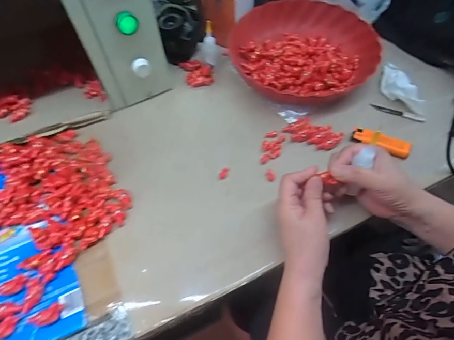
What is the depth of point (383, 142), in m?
0.46
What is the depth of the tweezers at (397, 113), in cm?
50.4
